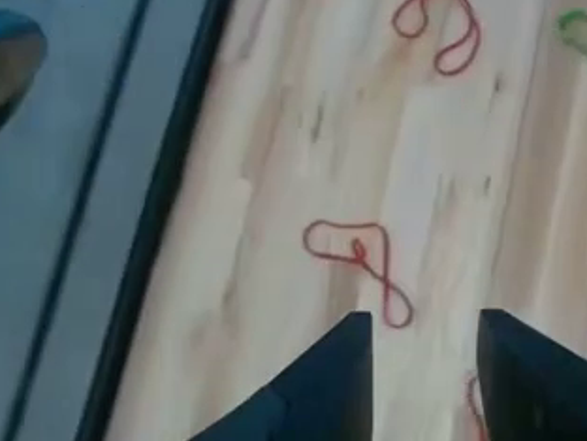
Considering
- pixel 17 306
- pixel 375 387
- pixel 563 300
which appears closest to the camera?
pixel 563 300

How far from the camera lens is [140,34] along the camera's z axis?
7.093 ft

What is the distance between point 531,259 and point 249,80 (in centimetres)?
32.3

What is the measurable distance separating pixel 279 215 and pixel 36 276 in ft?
6.233

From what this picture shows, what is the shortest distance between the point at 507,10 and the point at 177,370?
0.401 metres

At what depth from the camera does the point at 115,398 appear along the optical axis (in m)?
0.576

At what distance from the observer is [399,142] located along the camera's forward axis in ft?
1.554

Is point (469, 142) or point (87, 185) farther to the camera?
point (87, 185)

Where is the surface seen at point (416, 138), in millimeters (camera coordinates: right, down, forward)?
(96, -63, 465)

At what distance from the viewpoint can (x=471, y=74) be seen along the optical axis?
45.2 cm

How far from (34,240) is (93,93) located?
0.553m

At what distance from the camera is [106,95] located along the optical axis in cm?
220.5

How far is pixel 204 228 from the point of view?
1.868 feet

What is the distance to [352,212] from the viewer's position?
48.2 cm

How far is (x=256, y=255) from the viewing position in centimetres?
52.6

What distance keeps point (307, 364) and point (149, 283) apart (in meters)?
0.528

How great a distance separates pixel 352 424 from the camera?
7.3 centimetres

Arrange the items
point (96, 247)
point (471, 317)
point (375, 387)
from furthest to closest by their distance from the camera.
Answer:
point (96, 247), point (375, 387), point (471, 317)

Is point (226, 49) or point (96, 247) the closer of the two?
point (226, 49)

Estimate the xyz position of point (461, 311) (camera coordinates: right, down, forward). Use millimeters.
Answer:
(116, 63, 408)

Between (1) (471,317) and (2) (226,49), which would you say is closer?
(1) (471,317)

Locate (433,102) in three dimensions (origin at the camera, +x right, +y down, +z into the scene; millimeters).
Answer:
(109, -91, 466)

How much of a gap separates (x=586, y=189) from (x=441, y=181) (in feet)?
0.342
